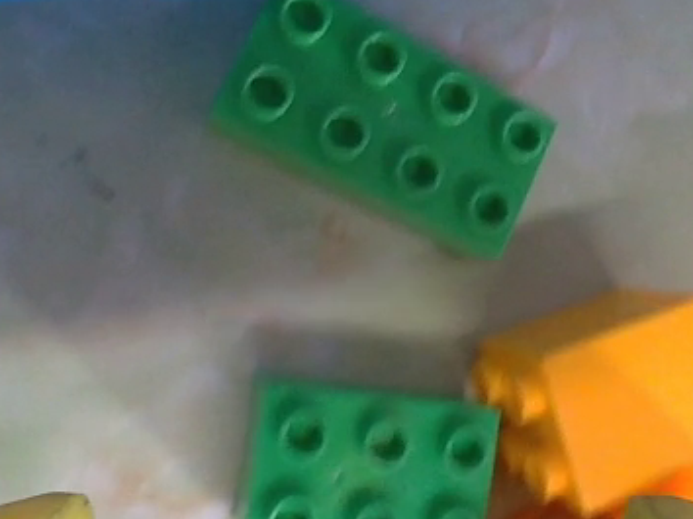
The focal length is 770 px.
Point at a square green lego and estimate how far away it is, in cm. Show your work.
Position in the image: (361, 471)
Endpoints: (251, 463), (488, 491)
Apparent size = sqrt((488 - 251)^2 + (491 - 463)^2) = 239 px
Actual size ≈ 4.7 cm
Depth = focal length * actual size / apparent size = 770 * 4.7 / 239 = 15.1 cm
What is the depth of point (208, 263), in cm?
15.9
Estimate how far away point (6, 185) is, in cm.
15.1
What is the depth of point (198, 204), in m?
0.159
